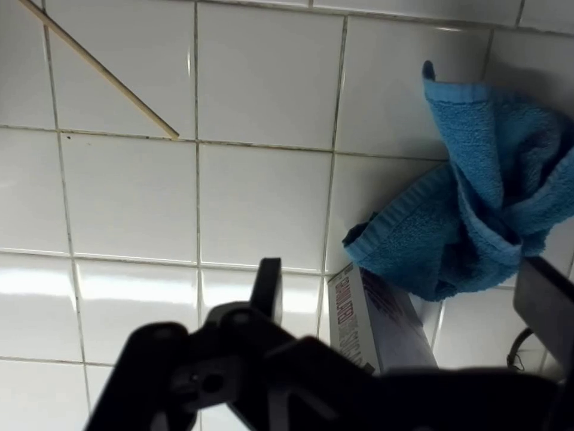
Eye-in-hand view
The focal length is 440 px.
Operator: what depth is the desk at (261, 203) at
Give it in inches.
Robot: about 14.8 in
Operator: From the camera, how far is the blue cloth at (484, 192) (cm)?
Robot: about 29.5 cm
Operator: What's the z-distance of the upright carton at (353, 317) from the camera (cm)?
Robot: about 29.5 cm
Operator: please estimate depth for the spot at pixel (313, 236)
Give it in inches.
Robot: about 15.1 in
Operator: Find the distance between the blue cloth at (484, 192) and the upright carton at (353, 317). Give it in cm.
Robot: about 12.5 cm
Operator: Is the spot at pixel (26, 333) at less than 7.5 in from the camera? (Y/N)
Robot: N
